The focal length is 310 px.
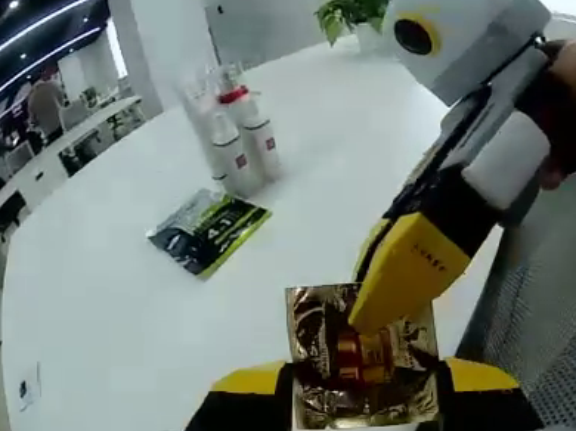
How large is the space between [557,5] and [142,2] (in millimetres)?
3206

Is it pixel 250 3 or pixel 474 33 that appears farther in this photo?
pixel 250 3

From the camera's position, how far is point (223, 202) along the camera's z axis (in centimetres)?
40.9

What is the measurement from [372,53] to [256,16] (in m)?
2.438

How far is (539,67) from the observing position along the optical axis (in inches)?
3.30

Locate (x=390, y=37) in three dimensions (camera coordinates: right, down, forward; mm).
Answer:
(49, -95, 140)

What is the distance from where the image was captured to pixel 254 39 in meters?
2.990

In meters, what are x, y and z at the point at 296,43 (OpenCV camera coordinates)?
(0.001, -1.675, 2.740)

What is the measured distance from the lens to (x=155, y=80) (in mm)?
2434

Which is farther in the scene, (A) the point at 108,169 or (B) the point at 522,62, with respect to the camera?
(A) the point at 108,169

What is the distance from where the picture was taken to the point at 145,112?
2817 millimetres

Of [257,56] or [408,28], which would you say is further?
[257,56]

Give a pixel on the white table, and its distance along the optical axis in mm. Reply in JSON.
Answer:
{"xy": [138, 321], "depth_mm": 291}

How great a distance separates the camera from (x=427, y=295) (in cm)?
9.9

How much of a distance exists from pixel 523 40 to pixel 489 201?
0.080m

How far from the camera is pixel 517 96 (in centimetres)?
8.5

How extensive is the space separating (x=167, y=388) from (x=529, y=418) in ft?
0.838

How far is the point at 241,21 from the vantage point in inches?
115.83
